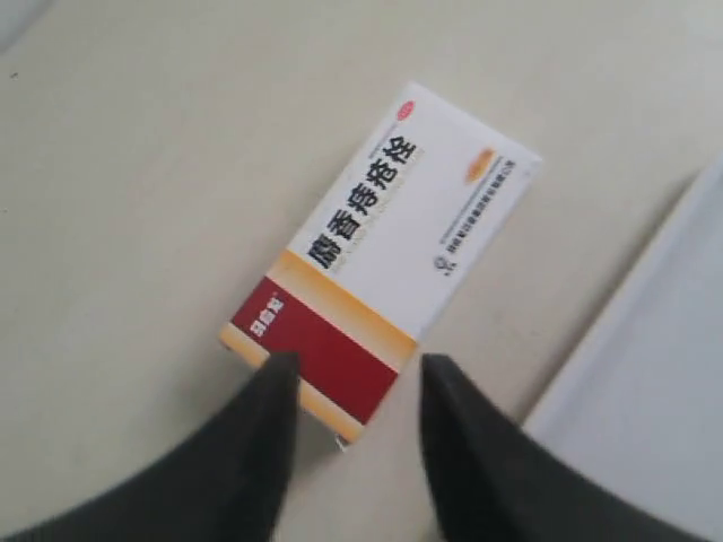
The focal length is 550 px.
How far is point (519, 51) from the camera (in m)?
0.242
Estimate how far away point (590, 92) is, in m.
0.236
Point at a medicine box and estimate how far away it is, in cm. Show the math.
Pixel: (379, 254)
Edges: (313, 213), (445, 303)
Span in the image = √((445 − 313)² + (303 − 213)²) = 160 px
Actual span ≈ 5.3 cm
Distance = focal length × actual span ÷ span in the image = 550 × 5.3 ÷ 160 = 18.2 cm
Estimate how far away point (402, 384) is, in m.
0.212
